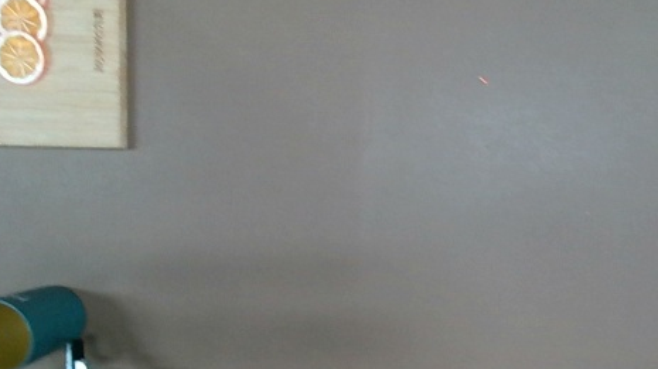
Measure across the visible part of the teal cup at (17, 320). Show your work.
Physical size: about 7.2 cm
Edges: (8, 296), (33, 361)
Apparent size = sqrt((33 - 8)^2 + (361 - 296)^2) = 70 px
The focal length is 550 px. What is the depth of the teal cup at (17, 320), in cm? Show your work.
Depth = focal length * physical size / apparent size = 550 * 7.2 / 70 = 56.6 cm
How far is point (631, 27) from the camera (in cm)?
62.3
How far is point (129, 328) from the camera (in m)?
0.654
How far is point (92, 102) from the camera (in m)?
0.615
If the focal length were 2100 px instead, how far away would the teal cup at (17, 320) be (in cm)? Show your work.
Depth = focal length * physical size / apparent size = 2100 * 7.2 / 70 = 216.0 cm
